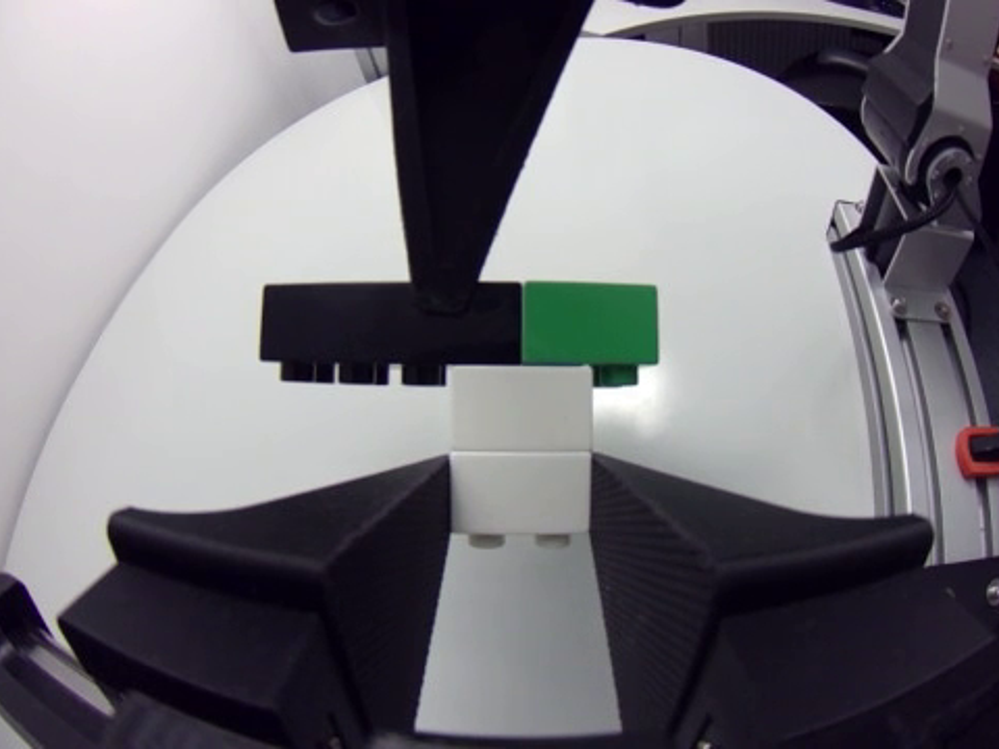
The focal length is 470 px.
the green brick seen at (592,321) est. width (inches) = 0.7
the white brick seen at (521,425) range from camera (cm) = 10.4
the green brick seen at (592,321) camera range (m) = 0.108
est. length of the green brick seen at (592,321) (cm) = 3.2
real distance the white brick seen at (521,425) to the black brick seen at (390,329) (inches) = 1.5
